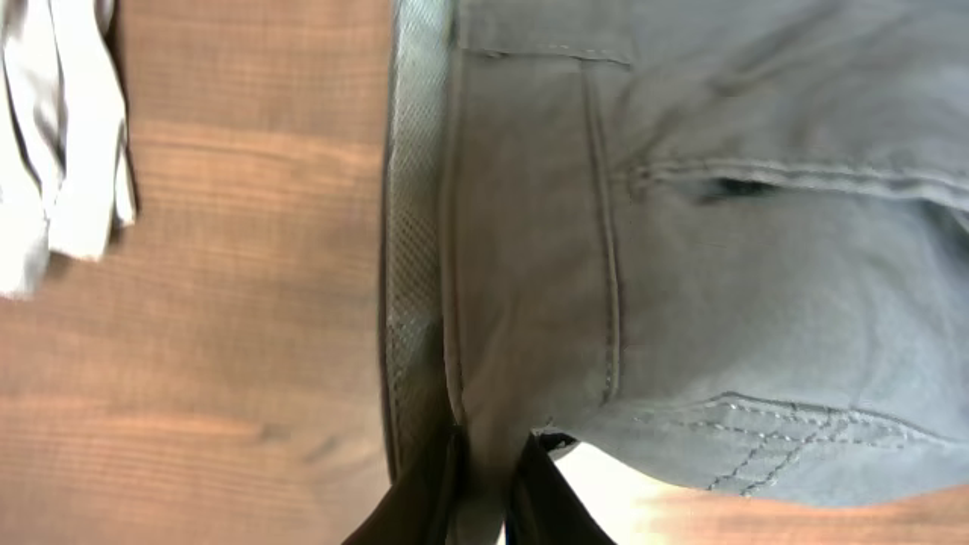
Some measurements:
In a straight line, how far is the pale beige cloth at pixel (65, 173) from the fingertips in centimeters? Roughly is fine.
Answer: 24
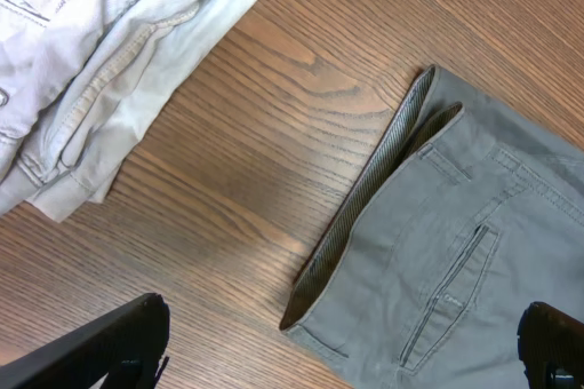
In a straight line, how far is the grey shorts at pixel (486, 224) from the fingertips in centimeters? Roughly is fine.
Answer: 25
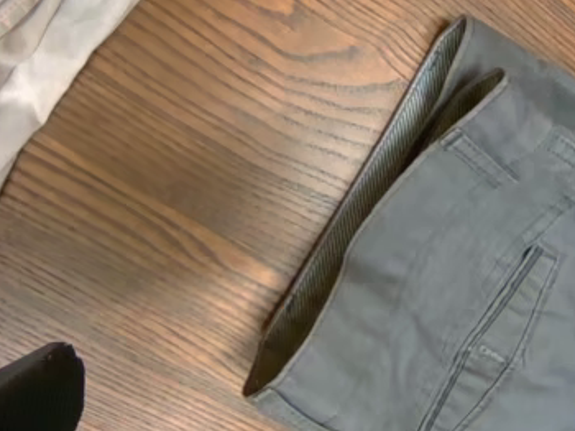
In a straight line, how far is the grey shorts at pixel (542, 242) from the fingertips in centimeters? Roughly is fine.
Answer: 26
